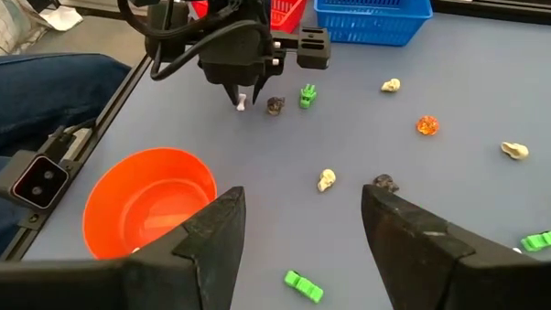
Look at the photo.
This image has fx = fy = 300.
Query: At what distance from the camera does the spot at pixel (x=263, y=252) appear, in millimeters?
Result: 285 millimeters.
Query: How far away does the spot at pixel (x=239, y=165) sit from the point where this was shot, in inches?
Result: 13.2 inches.
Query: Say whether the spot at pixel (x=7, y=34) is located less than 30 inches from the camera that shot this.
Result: No.
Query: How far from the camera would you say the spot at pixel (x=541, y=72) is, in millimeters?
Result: 404 millimeters.
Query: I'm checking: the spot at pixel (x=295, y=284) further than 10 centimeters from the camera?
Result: Yes.
